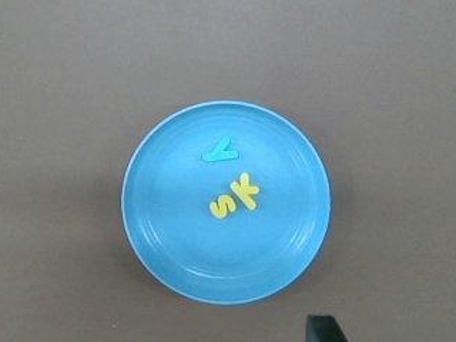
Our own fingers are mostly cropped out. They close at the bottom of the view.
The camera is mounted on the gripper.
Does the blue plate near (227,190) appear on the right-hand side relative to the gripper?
yep
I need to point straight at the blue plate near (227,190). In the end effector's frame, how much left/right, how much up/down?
right 56 mm and down 41 mm
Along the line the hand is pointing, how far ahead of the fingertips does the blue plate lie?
about 375 mm
